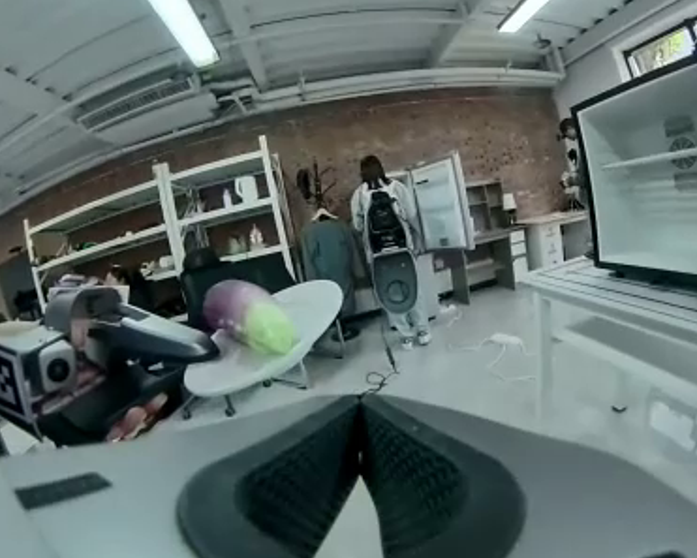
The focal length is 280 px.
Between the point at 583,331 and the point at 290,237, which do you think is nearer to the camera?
the point at 583,331

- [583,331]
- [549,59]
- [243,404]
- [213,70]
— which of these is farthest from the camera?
[549,59]

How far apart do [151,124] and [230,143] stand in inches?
34.68

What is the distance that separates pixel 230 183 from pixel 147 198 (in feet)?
3.082

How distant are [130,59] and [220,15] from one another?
890mm

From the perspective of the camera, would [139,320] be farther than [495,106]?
No

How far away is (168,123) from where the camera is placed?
250.4 centimetres

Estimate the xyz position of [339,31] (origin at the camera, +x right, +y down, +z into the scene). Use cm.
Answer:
(-11.8, -232.5, 212.6)

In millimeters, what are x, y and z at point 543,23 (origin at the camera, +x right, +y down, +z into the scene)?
(2150, -2813, 2024)

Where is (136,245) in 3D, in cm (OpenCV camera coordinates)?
(-242.2, -34.8, 283.4)

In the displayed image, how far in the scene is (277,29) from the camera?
6.268 ft

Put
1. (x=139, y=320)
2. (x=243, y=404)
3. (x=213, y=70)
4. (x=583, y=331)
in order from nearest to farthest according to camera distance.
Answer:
(x=139, y=320), (x=583, y=331), (x=243, y=404), (x=213, y=70)

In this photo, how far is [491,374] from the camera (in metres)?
1.635

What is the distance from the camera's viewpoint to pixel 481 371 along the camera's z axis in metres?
1.702

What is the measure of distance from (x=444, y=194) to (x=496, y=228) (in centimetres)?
135.3

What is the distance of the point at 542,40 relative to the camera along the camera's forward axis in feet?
6.220

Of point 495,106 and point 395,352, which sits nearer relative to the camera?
point 395,352

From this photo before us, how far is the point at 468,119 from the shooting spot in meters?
3.065

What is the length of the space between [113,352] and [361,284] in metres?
2.889

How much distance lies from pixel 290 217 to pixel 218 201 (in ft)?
2.625

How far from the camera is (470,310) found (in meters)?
2.742

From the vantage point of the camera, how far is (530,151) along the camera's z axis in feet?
10.411

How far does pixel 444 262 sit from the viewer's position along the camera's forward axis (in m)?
3.216
